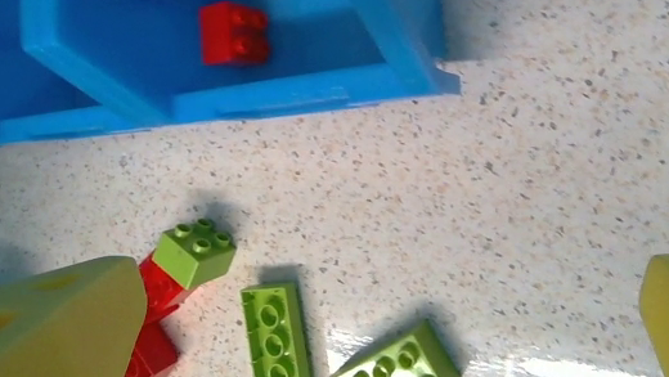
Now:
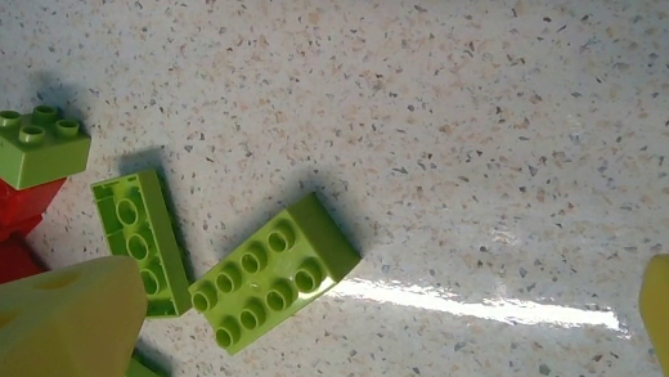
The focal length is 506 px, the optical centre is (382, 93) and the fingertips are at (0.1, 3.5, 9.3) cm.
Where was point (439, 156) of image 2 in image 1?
[531, 305]
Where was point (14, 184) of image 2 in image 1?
[184, 284]
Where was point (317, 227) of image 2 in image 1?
[430, 348]
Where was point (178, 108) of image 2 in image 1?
[318, 237]
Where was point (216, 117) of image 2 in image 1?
[351, 249]
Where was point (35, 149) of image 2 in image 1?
[204, 259]
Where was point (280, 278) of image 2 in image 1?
out of view
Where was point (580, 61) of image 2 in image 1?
[642, 252]
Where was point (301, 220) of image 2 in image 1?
[423, 344]
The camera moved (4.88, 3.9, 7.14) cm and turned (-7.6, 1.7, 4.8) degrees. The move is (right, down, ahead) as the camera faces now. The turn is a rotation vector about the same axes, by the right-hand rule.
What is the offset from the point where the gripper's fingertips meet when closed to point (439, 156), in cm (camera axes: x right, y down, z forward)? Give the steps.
Match in image 1: (531, 305)
Lens distortion: small
Corrected for the turn = (531, 305) rotated by (7.6, -1.7, -4.8) degrees = (522, 217)
Shift in x = 522 - 439 = 83 px
Pixels from centre = 522 - 382 = 140 px
Depth = (focal length · move right - pixels from centre · move ahead) / shift = (506 · 4.88 - 140 · 7.14) / 83 = (2469.28 - 999.6) / 83 = 1469.68 / 83 = 17.7 cm
Right of the camera = (x - centre x) · depth / focal length = (439 - 382) · 17.7 / 506 = 2.0 cm
Down from the camera = (y - centre y) · depth / focal length = (156 - 93) · 17.7 / 506 = 2.2 cm
Offset = (right, down, depth) - fingertips = (2.0, 2.2, 17.7) - (0.1, 3.5, 9.3) = (1.9, -1.3, 8.4) cm
Between the fingers? no
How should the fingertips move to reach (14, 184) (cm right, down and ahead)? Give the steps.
Match in image 1: (184, 284)
Lens distortion: small
Corrected for the turn = (184, 284) rotated by (7.6, -1.7, -4.8) degrees = (189, 228)
Shift in x = 189 - 14 = 175 px
Pixels from centre = 189 - 382 = -193 px
Depth = (focal length · move right - pixels from centre · move ahead) / shift = (506 · 4.88 - (-193) · 7.14) / 175 = (2469.28 - (-1378.02)) / 175 = 3847.3 / 175 = 22.0 cm
Right of the camera ≈ -16.2 cm
Down from the camera ≈ 4.0 cm
Offset = (right, down, depth) - fingertips = (-16.2, 4.0, 22.0) - (0.1, 3.5, 9.3) = (-16.3, 0.5, 12.7) cm
Between the fingers? no
